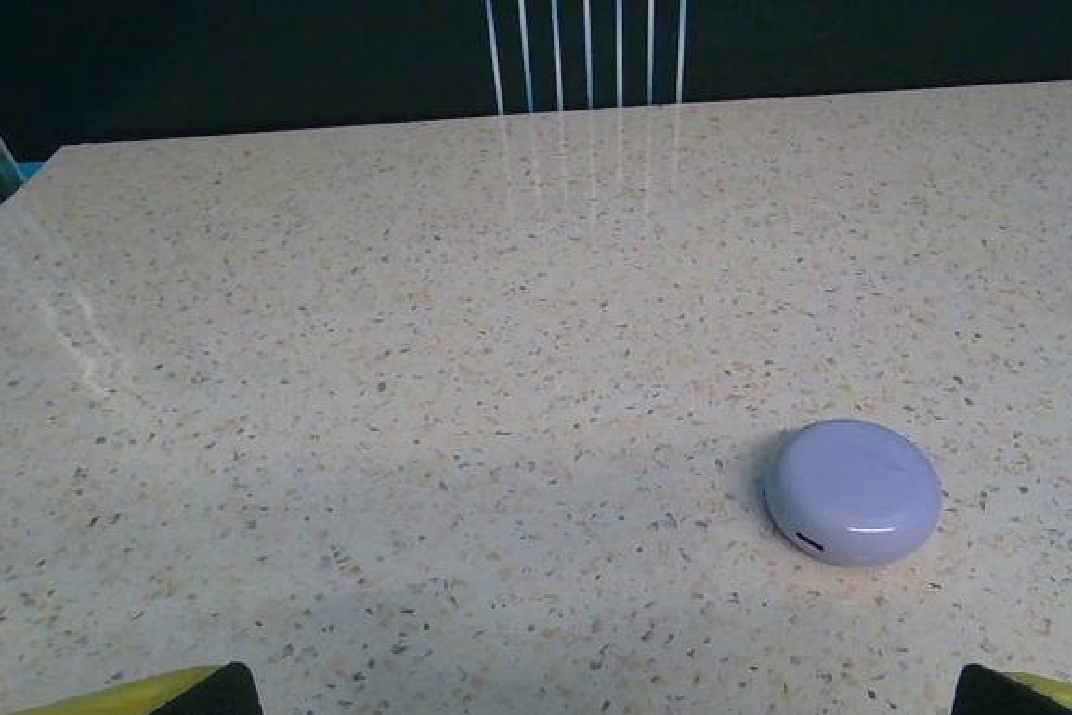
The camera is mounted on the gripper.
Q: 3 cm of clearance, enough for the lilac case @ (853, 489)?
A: No.
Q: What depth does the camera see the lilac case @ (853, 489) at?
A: About 20.3 cm.
